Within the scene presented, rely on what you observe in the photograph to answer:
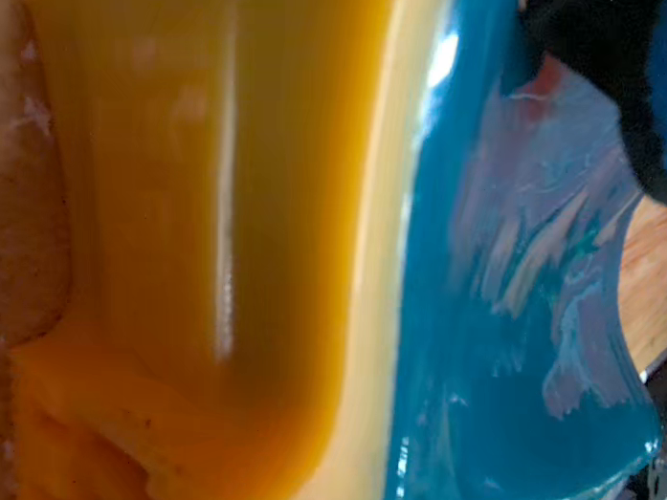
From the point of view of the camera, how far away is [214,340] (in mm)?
83

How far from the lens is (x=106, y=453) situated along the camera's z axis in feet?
0.291

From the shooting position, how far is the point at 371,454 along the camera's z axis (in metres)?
0.085

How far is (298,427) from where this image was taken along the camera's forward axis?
0.262 ft
